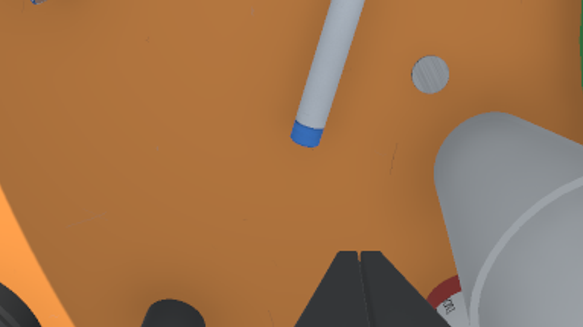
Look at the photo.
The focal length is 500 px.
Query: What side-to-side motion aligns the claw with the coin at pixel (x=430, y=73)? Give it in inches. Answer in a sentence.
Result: The off-center distance of the coin at pixel (x=430, y=73) from the gripper centerline is 2 inches right.
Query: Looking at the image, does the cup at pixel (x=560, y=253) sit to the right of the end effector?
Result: Yes.
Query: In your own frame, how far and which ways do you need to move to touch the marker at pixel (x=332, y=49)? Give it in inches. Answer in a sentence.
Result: To bring the fingertips to the marker at pixel (x=332, y=49), the gripper must move 0 inches left, 1 inch up and 5 inches forward.
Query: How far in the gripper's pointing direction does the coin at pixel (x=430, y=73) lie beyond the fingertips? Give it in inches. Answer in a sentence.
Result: In the gripper's forward direction, the gap from the tips to the coin at pixel (x=430, y=73) measures 5 inches.
